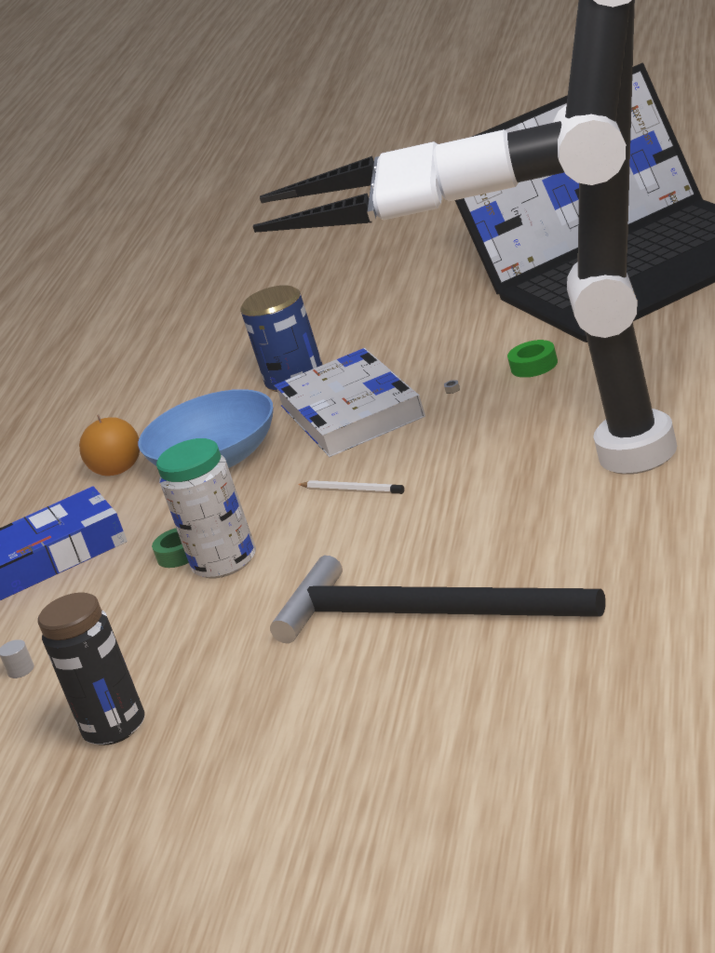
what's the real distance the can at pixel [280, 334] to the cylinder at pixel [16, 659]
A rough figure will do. The distance from the can at pixel [280, 334] to the cylinder at pixel [16, 659] is 0.6 meters.
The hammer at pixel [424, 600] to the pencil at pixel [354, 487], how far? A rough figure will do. The hammer at pixel [424, 600] and the pencil at pixel [354, 487] are 0.3 meters apart.
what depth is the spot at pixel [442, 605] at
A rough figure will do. From where the picture was taken, the spot at pixel [442, 605] is about 1.8 meters away.
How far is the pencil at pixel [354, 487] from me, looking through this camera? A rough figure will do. The z-distance from the camera to the pencil at pixel [354, 487] is 2.1 meters.
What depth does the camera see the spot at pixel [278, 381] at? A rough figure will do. The z-distance from the camera to the spot at pixel [278, 381] is 2.3 meters.
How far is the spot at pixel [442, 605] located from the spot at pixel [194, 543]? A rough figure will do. The real-world distance between the spot at pixel [442, 605] and the spot at pixel [194, 543] is approximately 0.3 meters.
